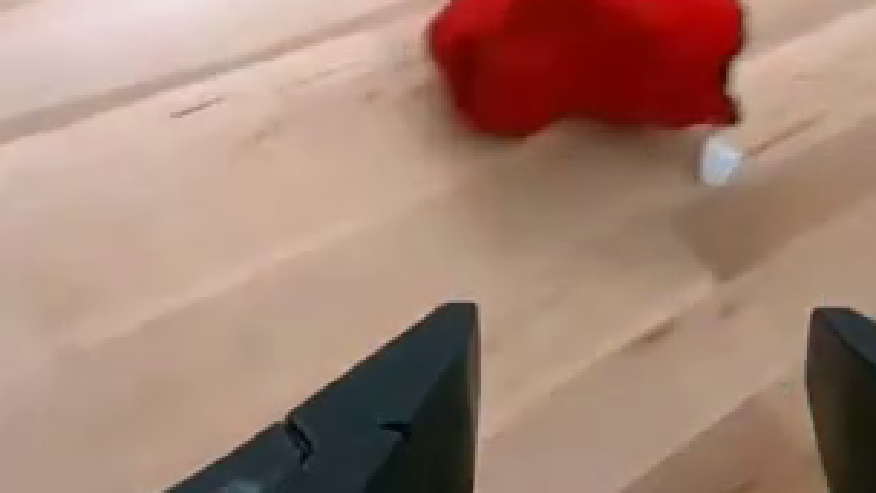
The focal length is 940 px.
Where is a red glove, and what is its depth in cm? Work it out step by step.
Position in the image: (586, 47)
Edge pixels: (427, 31), (729, 89)
Apparent size = sqrt((729 - 427)^2 + (89 - 31)^2) = 308 px
Actual size: about 13.1 cm
Distance = focal length * actual size / apparent size = 940 * 13.1 / 308 = 40.0 cm
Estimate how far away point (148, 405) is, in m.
0.303
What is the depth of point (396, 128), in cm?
39.2
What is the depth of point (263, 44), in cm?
39.4
